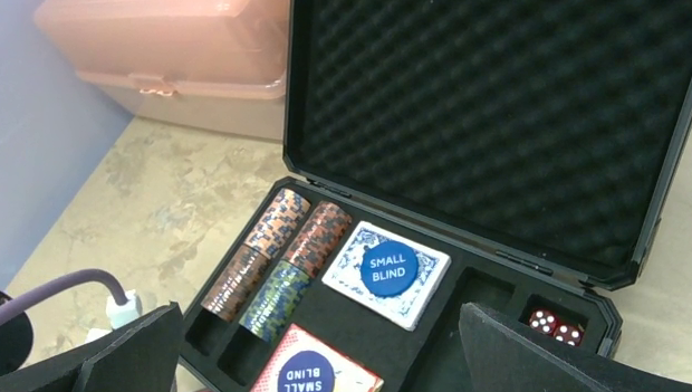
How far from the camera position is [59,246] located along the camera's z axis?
695 millimetres

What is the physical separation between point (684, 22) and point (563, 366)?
0.941 feet

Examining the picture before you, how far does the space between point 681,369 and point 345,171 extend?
0.31 meters

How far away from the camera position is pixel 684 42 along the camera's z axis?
0.945 ft

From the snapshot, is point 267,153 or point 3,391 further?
point 267,153

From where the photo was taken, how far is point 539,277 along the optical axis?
358 mm

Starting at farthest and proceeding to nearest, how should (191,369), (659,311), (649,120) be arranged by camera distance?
(191,369) > (659,311) > (649,120)

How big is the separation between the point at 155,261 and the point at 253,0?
0.34 m

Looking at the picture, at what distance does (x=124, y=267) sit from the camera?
0.61 meters

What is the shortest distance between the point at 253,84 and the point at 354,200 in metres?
0.17

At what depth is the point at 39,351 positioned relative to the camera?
1.955 ft

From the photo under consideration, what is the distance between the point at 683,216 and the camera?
0.39 metres

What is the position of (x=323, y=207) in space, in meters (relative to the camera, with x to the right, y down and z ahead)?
(-0.022, 0.010, 0.450)

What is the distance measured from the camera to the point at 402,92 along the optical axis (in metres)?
0.42

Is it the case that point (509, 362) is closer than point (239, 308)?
Yes

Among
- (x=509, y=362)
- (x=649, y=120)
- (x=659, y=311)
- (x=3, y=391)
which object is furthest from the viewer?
(x=659, y=311)

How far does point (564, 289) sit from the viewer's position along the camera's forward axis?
13.66 inches

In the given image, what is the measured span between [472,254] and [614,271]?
9.8 centimetres

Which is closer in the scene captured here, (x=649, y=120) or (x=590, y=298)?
(x=649, y=120)

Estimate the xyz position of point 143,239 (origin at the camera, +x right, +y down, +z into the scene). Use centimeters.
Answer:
(-26.8, 5.7, 63.0)

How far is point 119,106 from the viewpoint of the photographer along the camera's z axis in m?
0.80

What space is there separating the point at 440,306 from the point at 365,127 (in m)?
0.18

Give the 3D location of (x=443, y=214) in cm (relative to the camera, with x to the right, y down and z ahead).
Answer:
(8.3, 1.6, 41.7)
